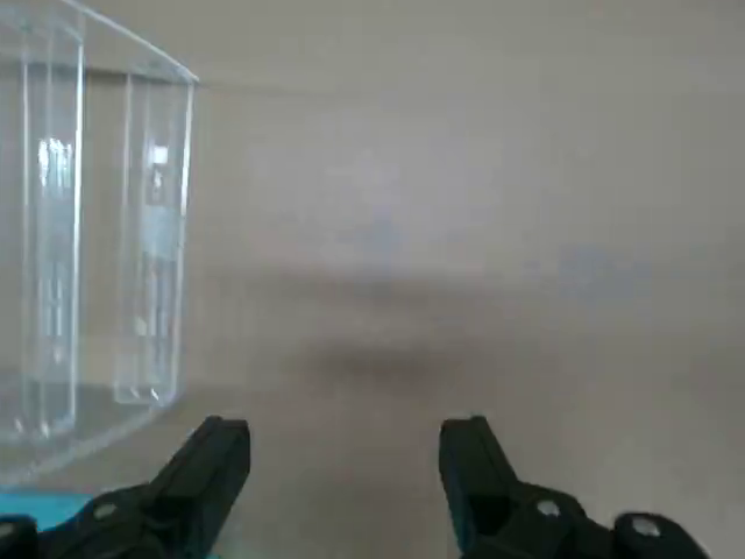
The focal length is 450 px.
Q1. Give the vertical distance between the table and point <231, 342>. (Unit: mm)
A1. 0 millimeters.

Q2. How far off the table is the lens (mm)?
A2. 440 millimeters.

